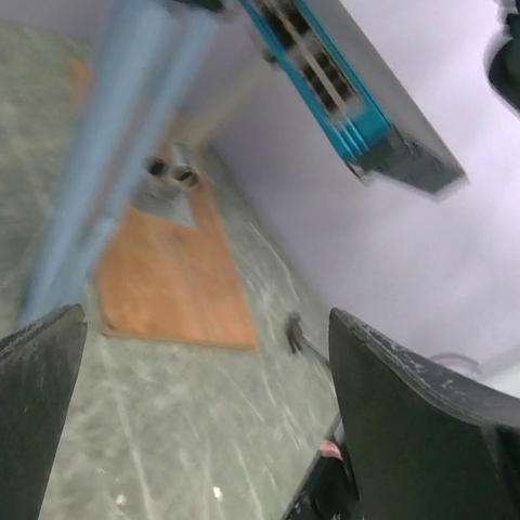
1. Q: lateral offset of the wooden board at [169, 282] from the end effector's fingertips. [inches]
Left 2.4 inches.
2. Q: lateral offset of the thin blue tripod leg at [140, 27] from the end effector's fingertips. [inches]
Left 1.5 inches.
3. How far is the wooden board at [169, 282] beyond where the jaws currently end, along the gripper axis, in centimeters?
24.9 centimeters.
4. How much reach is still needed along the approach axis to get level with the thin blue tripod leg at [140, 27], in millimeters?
157 millimeters.
